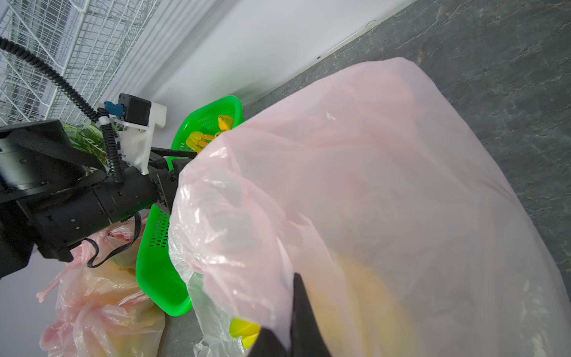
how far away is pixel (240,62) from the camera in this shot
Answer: 44.7 centimeters
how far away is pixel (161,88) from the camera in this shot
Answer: 51.7 centimeters
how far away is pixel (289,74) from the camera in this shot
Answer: 46.3 centimeters
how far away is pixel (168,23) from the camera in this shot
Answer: 38.3 centimeters
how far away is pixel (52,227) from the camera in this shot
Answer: 18.8 centimeters
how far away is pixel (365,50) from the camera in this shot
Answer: 35.3 centimeters
